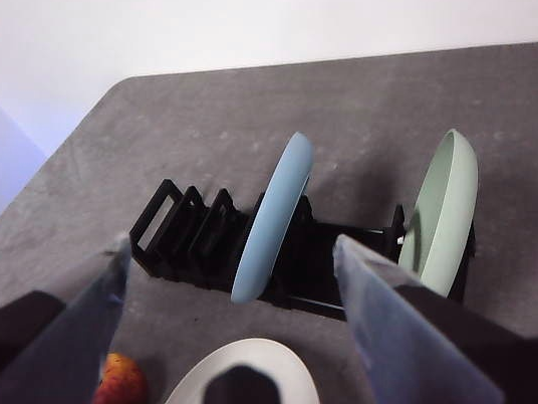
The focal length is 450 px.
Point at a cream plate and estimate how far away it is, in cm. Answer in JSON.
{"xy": [287, 361], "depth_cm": 46.0}
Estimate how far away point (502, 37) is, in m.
0.681
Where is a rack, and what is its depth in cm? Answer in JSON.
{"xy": [208, 243], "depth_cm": 60.9}
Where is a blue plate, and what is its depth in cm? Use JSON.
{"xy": [272, 213], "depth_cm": 40.1}
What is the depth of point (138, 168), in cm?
83.6
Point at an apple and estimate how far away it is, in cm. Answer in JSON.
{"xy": [118, 381], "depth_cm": 47.9}
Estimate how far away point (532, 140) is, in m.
0.552
